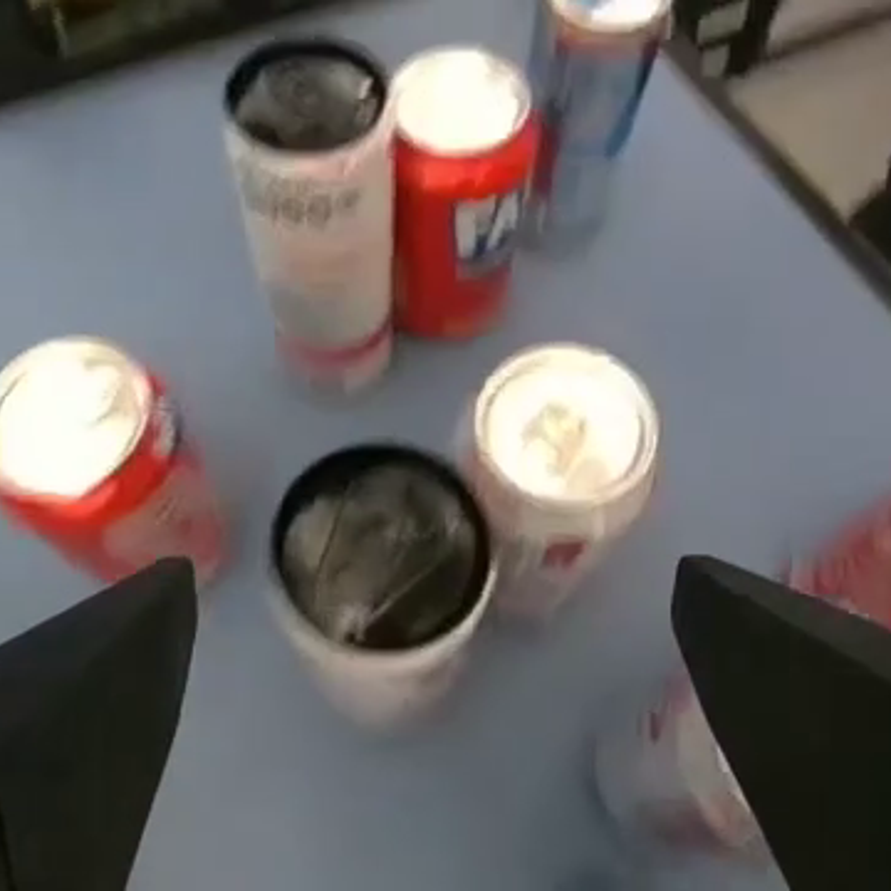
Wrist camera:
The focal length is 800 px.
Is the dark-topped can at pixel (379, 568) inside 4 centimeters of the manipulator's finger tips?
No.

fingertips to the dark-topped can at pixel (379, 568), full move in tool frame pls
0.5 centimeters left, 4.4 centimeters down and 9.0 centimeters forward.

